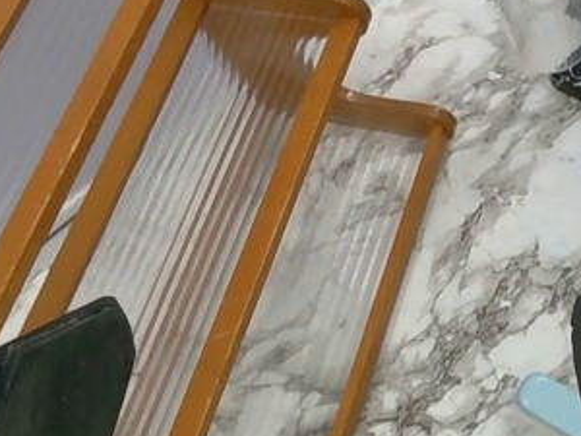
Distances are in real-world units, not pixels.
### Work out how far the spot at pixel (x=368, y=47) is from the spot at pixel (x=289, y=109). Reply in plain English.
I'd say 109 millimeters.

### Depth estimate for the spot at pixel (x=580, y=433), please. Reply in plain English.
Close to 460 millimeters.

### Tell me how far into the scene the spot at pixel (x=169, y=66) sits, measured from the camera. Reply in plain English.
551 millimeters, roughly.

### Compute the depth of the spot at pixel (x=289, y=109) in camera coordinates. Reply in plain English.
Close to 651 millimeters.

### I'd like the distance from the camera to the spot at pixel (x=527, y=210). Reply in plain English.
It's roughly 581 millimeters from the lens.

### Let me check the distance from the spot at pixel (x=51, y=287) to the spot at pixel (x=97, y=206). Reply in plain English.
Straight line: 60 millimeters.

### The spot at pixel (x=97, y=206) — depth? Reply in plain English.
I'd estimate 517 millimeters.

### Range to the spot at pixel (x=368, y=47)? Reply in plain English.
699 millimeters, roughly.

